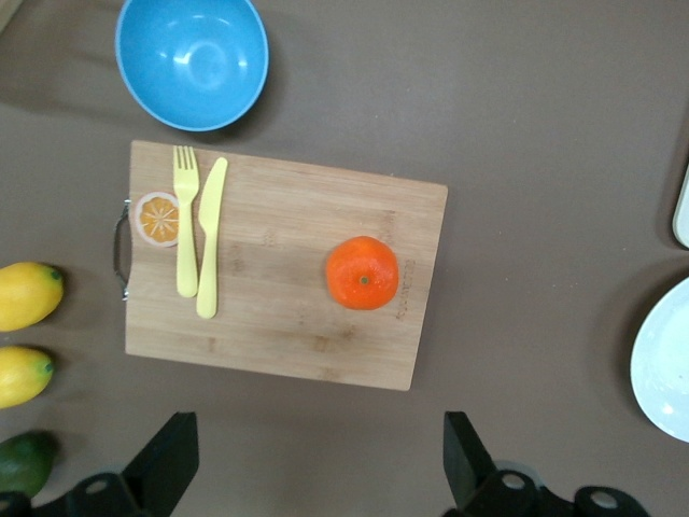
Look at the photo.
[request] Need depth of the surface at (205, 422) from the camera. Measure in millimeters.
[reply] 502 millimeters
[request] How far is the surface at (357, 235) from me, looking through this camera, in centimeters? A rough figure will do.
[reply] 44 centimeters
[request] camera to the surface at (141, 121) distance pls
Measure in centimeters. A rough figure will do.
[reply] 43 centimeters
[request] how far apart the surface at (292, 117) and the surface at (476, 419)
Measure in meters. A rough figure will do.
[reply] 0.41 meters
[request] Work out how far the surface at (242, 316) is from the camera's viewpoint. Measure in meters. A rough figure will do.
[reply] 0.46 meters
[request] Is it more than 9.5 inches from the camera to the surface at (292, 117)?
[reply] yes
